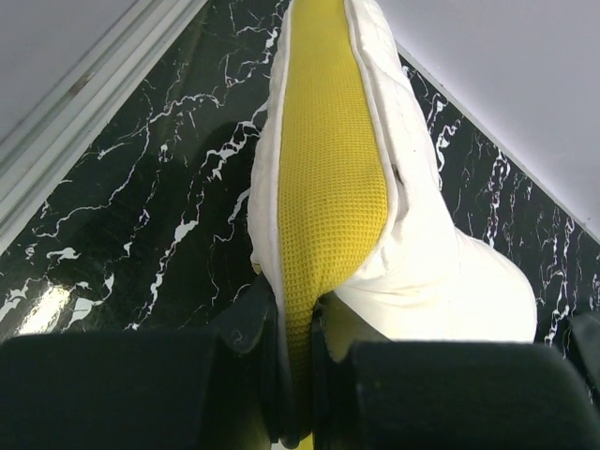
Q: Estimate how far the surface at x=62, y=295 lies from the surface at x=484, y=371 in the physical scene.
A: 346 millimeters
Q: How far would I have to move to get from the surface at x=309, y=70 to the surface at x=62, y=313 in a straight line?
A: 284 millimeters
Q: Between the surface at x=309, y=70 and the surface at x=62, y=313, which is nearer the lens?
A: The surface at x=309, y=70
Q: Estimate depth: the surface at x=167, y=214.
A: 352 millimeters
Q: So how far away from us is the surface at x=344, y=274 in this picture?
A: 107 millimeters
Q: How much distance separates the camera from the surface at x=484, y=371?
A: 34 millimeters
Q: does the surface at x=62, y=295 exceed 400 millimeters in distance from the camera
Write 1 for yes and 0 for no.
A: 0
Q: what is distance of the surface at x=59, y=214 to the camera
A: 310 millimeters
